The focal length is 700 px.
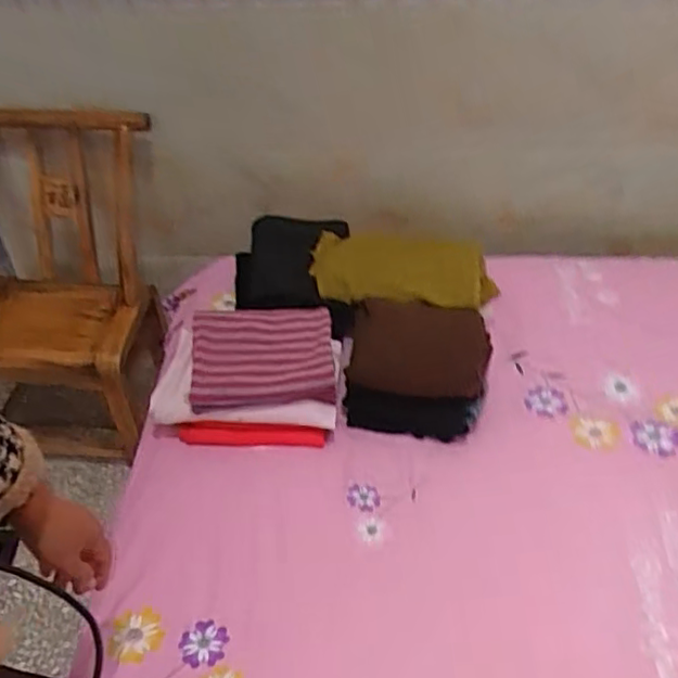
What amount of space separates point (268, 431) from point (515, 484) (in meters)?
0.355

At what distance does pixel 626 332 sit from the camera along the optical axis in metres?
1.150

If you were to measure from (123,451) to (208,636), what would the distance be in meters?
0.826

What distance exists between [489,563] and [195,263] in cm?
101.7

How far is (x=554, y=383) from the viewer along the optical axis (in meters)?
1.088

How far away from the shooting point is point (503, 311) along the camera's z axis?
116.3cm

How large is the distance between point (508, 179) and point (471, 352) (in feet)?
2.294

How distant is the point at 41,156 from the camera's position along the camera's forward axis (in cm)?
144.9

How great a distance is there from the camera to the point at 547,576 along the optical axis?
0.871 m

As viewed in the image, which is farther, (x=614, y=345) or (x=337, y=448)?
(x=614, y=345)

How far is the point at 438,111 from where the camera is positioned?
143.1 centimetres

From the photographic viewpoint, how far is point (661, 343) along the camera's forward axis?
1133 mm

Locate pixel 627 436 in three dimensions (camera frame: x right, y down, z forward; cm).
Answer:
(41.9, 14.2, 102.2)

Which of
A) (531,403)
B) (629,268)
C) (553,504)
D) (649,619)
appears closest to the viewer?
(649,619)

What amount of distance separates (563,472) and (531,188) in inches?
32.06

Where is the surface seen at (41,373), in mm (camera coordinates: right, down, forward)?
(-585, 68, 1348)

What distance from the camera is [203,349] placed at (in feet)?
3.269

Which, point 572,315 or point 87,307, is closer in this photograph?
point 572,315

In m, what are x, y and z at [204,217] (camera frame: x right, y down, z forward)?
(-0.306, -0.276, 1.584)

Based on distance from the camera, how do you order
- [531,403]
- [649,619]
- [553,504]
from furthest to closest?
[531,403] > [553,504] > [649,619]

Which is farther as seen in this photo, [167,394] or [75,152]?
[75,152]

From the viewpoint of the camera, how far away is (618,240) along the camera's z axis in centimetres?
163.1

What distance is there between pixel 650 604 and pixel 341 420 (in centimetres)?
47.0
